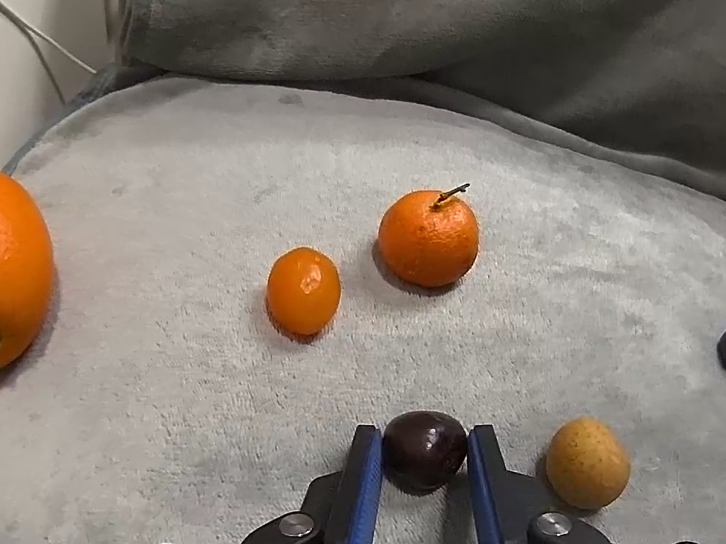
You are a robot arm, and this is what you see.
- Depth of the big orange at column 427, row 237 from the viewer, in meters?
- 0.153 m
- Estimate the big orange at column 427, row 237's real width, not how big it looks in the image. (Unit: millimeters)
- 36 mm
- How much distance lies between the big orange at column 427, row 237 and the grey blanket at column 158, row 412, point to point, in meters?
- 0.103 m
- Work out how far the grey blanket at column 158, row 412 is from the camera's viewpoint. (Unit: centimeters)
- 11.2 cm
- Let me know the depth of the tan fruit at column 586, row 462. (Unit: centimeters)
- 11.6 cm
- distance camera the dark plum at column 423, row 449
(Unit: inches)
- 4.5 in
